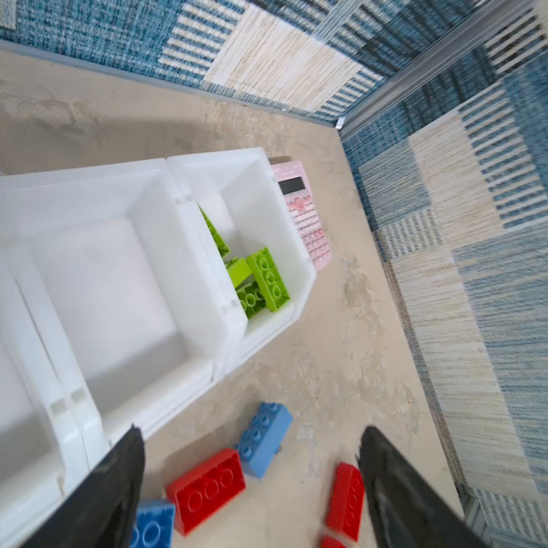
Q1. Viewing this photo on a small screen that starts at the top and scrolls down, which of the red lego near <209, 486> or the lime green plastic brick near <261, 263> comes into view last?
A1. the red lego

Q2. If paint floods the photo upward from the bottom, does the lime green plastic brick near <261, 263> stay clear of it longer than the red lego near <209, 486>?
A2. yes

